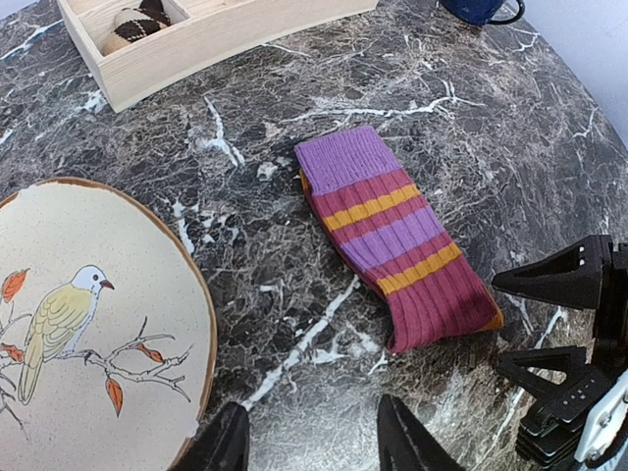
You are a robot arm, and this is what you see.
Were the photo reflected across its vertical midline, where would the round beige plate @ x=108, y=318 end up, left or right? Right.
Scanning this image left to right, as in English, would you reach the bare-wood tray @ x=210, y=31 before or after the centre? Before.
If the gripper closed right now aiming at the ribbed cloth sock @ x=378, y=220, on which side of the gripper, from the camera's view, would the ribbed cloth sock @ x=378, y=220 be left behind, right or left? Right.
